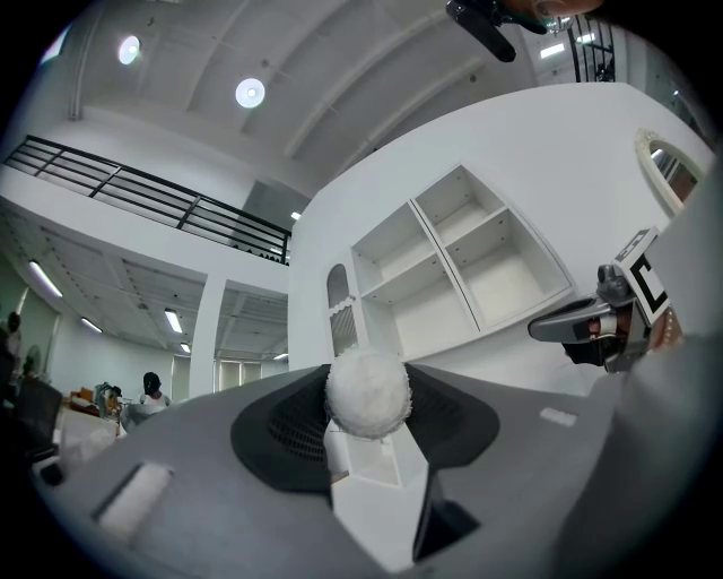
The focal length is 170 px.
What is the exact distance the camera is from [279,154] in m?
3.245

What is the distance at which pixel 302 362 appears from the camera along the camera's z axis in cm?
143.9

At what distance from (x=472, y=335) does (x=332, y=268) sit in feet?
2.556

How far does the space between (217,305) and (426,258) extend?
1.880 meters

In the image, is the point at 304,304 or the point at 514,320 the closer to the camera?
the point at 514,320

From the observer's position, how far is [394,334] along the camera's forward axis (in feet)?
2.734

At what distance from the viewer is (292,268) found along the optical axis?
2149 millimetres

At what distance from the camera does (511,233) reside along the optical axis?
52.5 centimetres

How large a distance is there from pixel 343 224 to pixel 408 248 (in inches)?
31.43

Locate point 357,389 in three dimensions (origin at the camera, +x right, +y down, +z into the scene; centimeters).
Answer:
(-0.3, 4.8, 7.1)

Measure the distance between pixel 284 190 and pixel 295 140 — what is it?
1.390m

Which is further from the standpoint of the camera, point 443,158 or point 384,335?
point 443,158

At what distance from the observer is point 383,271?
103.9 centimetres

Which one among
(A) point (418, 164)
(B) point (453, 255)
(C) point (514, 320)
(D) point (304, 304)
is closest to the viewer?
(C) point (514, 320)

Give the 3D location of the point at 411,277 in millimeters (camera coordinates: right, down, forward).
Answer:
(199, -36, 698)

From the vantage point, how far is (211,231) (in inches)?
68.47

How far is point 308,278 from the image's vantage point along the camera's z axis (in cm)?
171.2
